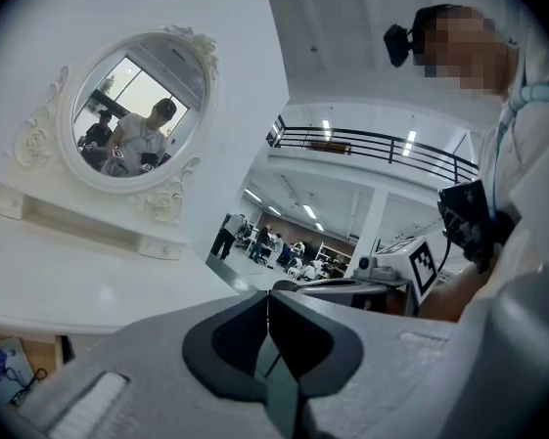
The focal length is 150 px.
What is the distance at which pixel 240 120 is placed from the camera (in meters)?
0.681

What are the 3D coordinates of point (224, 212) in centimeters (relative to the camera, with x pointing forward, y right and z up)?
(83.8, -29.2, 4.0)

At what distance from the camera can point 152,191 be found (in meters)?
0.449

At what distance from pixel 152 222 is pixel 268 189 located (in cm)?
405.8

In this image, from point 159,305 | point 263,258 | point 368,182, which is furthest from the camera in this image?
point 263,258

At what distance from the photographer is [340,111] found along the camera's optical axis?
3.623 m

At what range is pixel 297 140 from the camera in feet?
10.745

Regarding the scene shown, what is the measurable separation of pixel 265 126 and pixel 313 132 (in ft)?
9.769

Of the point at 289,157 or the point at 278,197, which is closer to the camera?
the point at 289,157

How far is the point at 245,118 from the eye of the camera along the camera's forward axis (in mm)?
705

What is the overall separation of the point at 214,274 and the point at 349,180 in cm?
254.8

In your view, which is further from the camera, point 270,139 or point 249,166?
point 270,139

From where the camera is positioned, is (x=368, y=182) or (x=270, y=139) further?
(x=270, y=139)

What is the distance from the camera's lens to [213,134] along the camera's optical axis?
585 mm

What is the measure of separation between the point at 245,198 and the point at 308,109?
142.55 inches

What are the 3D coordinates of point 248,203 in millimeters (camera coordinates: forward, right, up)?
(4716, -857, 510)

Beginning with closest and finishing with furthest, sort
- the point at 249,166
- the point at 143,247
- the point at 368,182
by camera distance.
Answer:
1. the point at 143,247
2. the point at 249,166
3. the point at 368,182

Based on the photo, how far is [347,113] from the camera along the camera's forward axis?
3.521 m

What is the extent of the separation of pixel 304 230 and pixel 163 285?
4.975 m

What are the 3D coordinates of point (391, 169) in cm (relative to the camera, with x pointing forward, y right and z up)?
(203.9, 197.5, 83.7)

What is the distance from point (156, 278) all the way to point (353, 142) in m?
3.673

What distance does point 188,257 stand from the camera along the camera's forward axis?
23.50 inches

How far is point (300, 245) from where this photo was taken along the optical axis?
498.2cm
